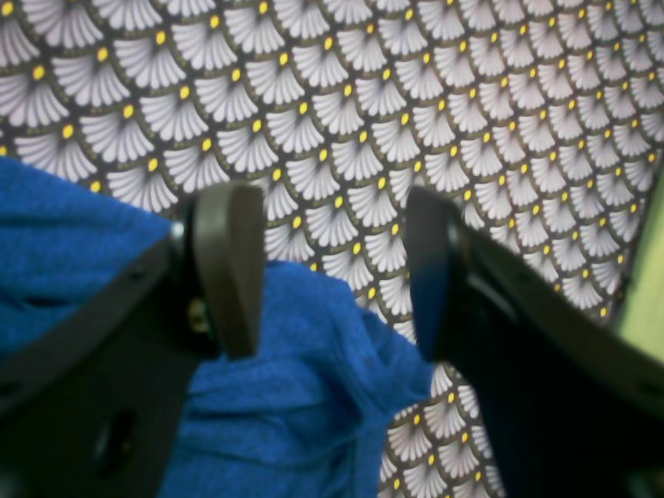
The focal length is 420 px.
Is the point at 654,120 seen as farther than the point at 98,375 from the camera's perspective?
Yes

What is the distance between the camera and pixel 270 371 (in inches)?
8.45

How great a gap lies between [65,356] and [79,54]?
182 millimetres

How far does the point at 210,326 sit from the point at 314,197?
0.143 meters

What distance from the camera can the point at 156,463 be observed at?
3.26 inches

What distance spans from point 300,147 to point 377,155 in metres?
0.046

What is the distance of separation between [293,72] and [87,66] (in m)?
0.098

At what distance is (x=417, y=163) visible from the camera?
0.249 metres

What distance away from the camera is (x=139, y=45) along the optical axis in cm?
19.8

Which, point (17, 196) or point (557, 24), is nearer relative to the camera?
point (17, 196)

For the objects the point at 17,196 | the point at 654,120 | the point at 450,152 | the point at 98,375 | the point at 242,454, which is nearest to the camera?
the point at 98,375

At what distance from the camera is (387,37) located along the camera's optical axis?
0.239 m

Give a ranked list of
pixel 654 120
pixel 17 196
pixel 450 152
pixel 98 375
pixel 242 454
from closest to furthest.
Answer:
pixel 98 375 < pixel 17 196 < pixel 242 454 < pixel 450 152 < pixel 654 120

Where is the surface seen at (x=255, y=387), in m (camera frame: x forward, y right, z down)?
(0.212, -0.039, 0.070)

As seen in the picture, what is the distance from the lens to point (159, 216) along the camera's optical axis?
0.657 ft

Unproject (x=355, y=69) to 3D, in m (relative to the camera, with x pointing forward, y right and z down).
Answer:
(0.234, 0.013, -0.101)

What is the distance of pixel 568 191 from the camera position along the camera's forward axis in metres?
0.288

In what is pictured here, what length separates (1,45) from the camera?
0.180 metres

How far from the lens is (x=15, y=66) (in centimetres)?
18.2

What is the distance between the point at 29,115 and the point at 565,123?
1.028 ft

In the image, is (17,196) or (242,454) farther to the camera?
(242,454)

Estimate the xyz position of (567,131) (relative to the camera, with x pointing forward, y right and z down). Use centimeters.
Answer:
(28.7, 16.2, -8.1)

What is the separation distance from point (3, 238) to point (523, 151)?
291 mm
